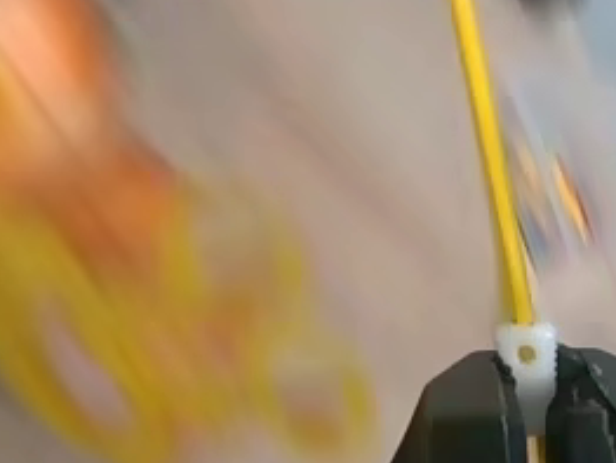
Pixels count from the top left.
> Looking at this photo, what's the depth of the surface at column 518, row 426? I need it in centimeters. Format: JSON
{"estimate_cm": 7.6}
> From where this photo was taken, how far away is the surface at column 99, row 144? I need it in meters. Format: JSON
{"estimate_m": 0.223}
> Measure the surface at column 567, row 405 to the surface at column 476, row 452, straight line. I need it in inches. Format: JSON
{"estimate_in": 0.5}
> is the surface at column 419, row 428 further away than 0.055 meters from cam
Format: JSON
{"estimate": true}
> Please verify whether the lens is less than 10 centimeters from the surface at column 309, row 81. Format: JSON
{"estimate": false}
